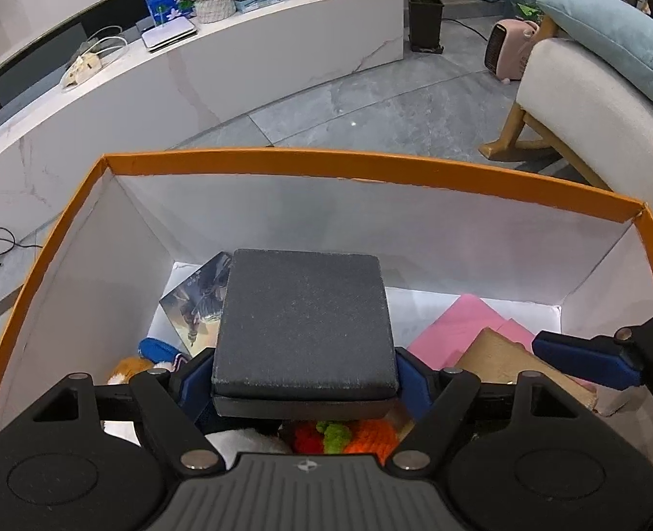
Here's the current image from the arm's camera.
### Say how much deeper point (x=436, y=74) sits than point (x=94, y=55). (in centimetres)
34.0 cm

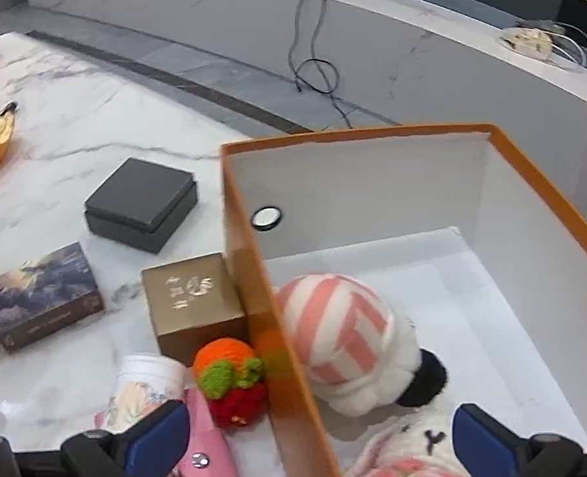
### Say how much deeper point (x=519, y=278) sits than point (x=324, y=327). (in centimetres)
12.9 cm

